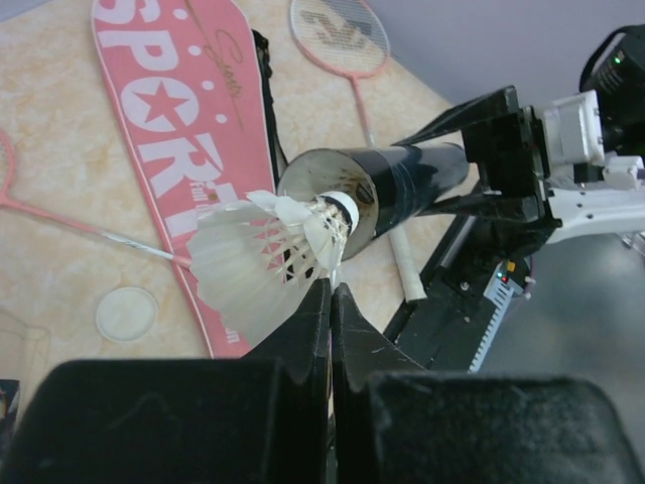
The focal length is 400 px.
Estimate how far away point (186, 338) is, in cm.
47.7
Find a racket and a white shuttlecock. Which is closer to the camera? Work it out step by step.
Racket: at (7, 155), depth: about 48.7 cm
White shuttlecock: at (263, 247), depth: about 16.7 cm
Depths: 16.7 < 48.7
Closer to the camera: white shuttlecock
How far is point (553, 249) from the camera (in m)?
0.71
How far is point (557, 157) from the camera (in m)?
0.28
